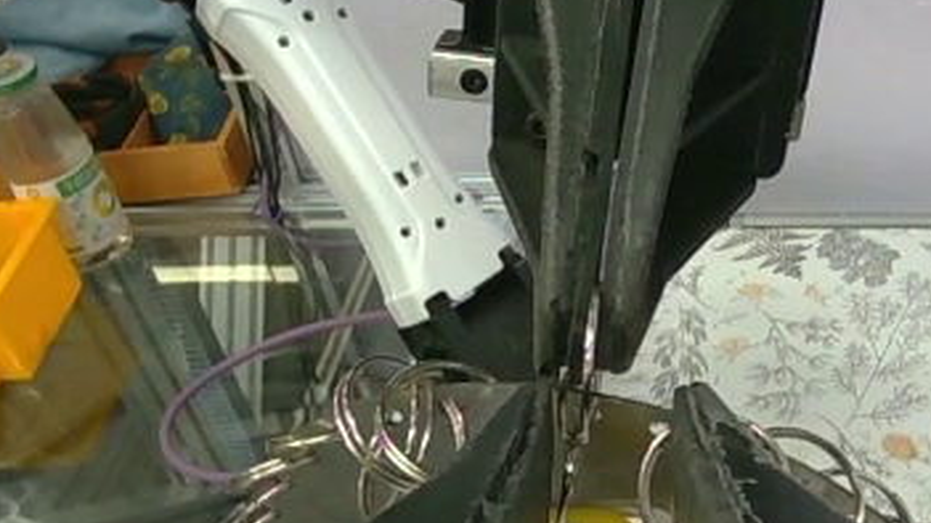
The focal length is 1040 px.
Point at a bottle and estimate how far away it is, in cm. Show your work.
Pixel: (46, 160)
Edges: (8, 182), (87, 138)
Apparent size = sqrt((87 - 8)**2 + (182 - 138)**2) = 90 px
Real size ~ 6.3 cm
Distance from the camera = focal length * real size / apparent size = 1040 * 6.3 / 90 = 72.8 cm
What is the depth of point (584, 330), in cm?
15.1
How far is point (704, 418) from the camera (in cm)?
12.9
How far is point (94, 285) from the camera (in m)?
0.806
